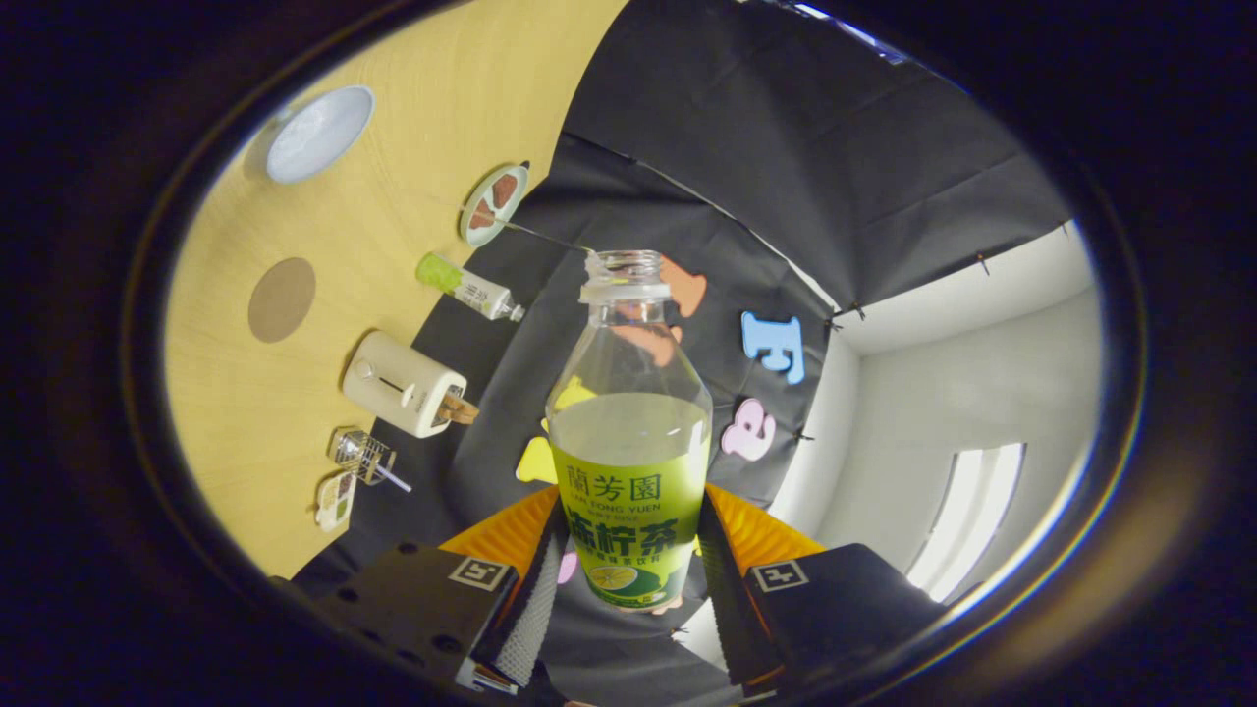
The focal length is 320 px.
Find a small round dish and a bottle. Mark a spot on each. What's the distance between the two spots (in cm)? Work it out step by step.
Small round dish: pixel (495, 199), depth ≈ 55.7 cm
Bottle: pixel (630, 399), depth ≈ 10.2 cm
Difference in the image plane ≈ 51.9 cm
Depth difference = 55.7 - 10.2 = 45.5 cm
Total distance = √(difference in the image plane² + depth difference²) = √(51.9² + 45.5²) = 69.0 cm
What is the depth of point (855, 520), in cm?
134.4
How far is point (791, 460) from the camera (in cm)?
115.1
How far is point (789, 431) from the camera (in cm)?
113.9
